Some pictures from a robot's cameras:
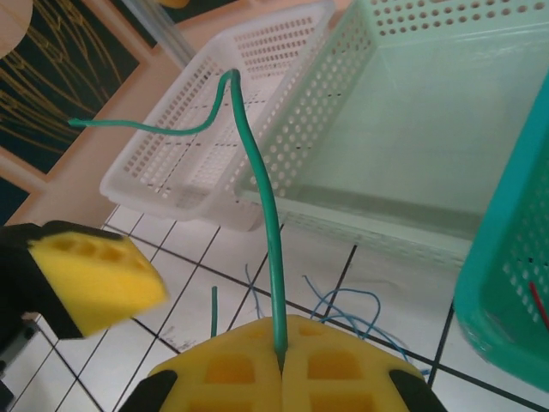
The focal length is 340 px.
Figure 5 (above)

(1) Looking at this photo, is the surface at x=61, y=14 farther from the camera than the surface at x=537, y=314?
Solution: yes
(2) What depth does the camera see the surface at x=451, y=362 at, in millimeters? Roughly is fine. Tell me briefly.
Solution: Estimated at 248 millimeters.
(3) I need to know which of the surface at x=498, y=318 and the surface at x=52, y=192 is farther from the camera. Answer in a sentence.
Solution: My answer is the surface at x=52, y=192.
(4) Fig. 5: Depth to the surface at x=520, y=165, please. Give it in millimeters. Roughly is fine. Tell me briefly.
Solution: Roughly 192 millimeters from the viewpoint.
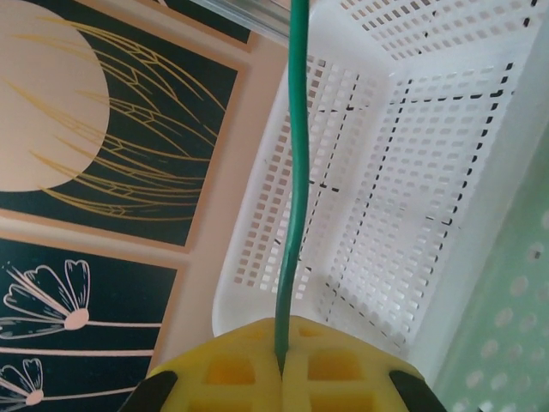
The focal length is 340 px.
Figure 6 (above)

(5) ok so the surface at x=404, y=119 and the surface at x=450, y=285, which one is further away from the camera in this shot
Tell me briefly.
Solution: The surface at x=404, y=119, I'd say.
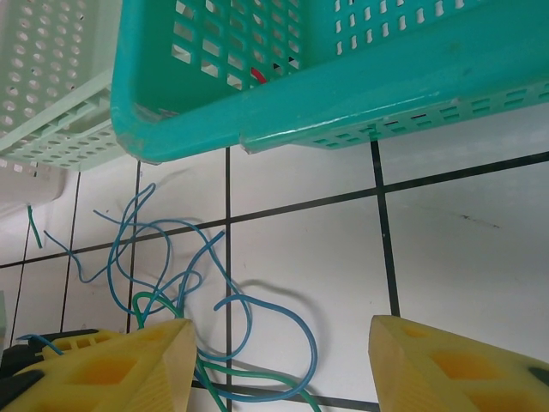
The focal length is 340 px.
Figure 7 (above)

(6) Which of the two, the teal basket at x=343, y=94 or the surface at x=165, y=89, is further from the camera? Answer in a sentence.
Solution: The more distant is the surface at x=165, y=89.
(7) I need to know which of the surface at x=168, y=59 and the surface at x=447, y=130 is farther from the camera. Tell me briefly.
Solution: the surface at x=447, y=130
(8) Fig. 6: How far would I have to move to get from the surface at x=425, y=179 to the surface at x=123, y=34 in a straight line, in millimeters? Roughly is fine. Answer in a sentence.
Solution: I'd say 459 millimeters.
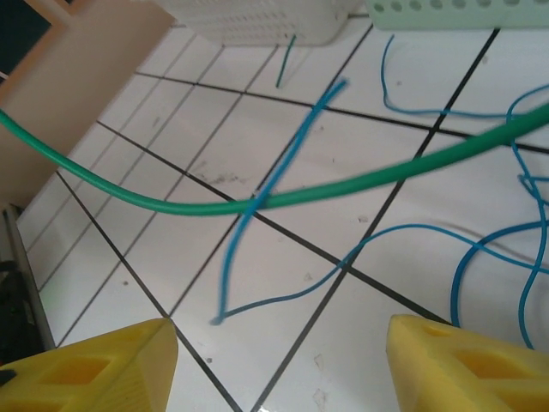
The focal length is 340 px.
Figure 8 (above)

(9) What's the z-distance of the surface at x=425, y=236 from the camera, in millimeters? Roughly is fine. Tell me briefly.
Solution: Roughly 178 millimeters from the viewpoint.
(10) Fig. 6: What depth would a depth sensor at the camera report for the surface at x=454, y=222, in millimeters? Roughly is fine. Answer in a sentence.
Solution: It's about 242 millimeters away.
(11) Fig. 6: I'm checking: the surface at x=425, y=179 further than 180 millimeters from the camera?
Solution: yes
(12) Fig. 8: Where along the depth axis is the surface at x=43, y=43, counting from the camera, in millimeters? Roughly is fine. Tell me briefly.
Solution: 526 millimeters.
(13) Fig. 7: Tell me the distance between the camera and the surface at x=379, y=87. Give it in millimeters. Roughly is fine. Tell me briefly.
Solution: 68 millimeters.
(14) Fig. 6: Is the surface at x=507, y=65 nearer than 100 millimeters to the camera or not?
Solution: no
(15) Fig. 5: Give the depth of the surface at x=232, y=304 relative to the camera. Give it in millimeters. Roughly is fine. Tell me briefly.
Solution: Close to 381 millimeters.
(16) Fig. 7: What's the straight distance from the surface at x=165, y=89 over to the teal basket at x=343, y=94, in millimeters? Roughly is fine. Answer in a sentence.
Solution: My estimate is 82 millimeters.
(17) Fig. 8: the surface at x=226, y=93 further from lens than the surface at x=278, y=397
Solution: yes
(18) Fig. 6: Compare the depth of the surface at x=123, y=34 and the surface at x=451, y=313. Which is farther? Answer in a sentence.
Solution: The surface at x=123, y=34 sits farther back.
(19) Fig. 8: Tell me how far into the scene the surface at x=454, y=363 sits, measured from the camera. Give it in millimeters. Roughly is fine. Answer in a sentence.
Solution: I'd estimate 65 millimeters.
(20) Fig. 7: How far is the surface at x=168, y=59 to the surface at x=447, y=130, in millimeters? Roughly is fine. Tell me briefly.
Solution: Somewhere around 127 millimeters.
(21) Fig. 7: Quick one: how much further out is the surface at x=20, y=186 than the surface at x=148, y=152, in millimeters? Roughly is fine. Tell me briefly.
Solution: Close to 215 millimeters.
